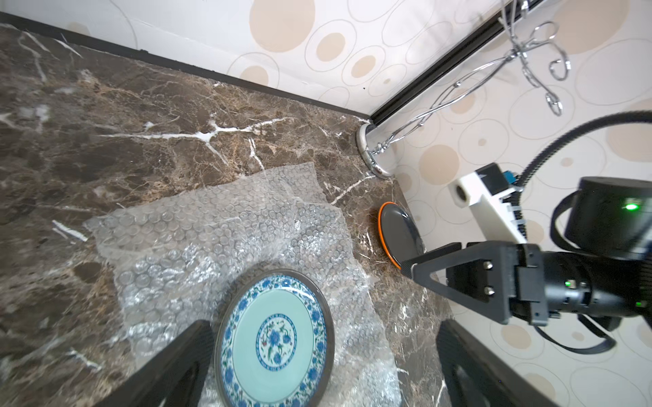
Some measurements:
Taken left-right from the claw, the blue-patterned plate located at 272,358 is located 5.7cm left.
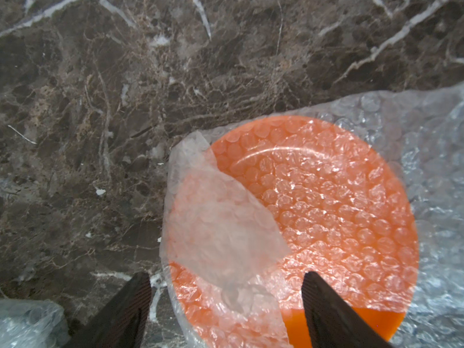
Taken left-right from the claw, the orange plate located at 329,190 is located 6.8cm right.
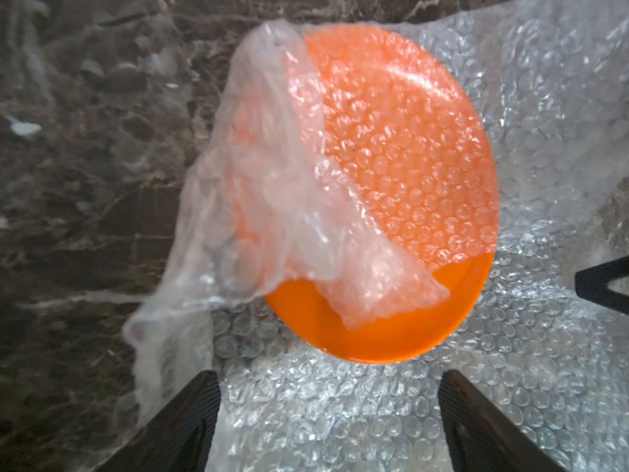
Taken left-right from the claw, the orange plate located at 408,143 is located 4.2cm right.
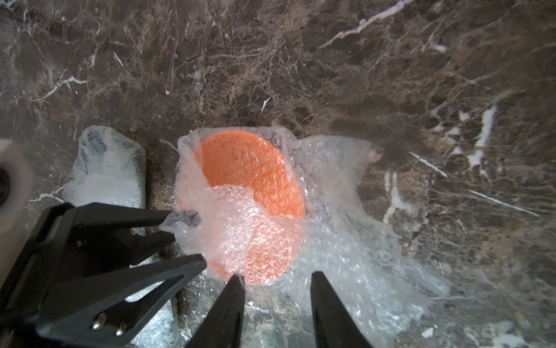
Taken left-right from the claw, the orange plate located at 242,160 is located 3.5cm left.
